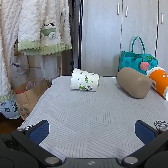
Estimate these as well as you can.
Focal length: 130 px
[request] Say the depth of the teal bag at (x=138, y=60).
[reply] 90.4 cm
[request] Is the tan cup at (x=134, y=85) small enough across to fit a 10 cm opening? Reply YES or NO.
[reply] YES
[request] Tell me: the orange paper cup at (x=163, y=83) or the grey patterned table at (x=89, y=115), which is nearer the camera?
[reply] The grey patterned table
